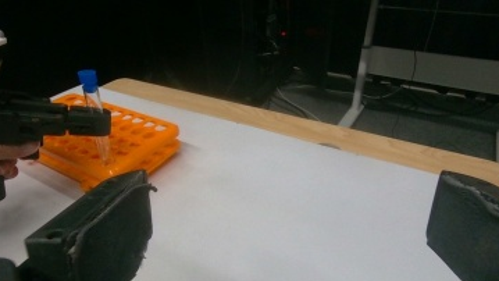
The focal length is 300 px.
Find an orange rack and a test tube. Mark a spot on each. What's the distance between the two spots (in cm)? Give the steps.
Orange rack: pixel (145, 142), depth ≈ 38.1 cm
Test tube: pixel (88, 74), depth ≈ 29.7 cm
Offset across the image ≈ 6.6 cm
Depth offset = 38.1 − 29.7 = 8.4 cm
Distance = √(offset across the image² + depth offset²) = √(6.6² + 8.4²) = 10.7 cm
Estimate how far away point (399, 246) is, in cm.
30.5
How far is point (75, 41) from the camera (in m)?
1.21
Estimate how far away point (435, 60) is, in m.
1.47
